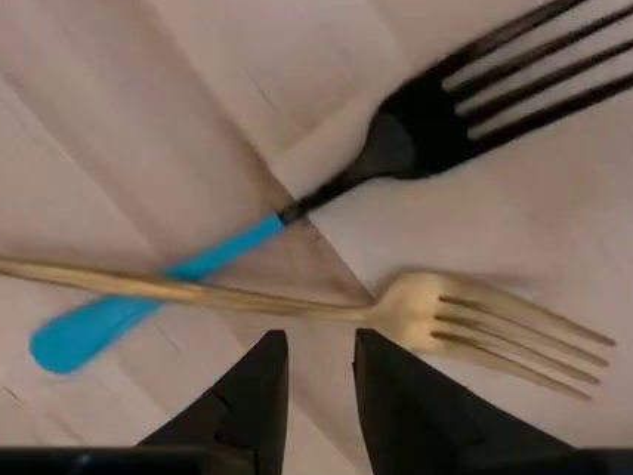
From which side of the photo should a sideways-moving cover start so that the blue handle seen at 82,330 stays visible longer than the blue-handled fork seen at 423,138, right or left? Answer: Right
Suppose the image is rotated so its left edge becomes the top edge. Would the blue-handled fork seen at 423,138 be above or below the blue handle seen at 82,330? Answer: Below
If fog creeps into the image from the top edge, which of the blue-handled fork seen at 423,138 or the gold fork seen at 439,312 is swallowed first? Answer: The blue-handled fork
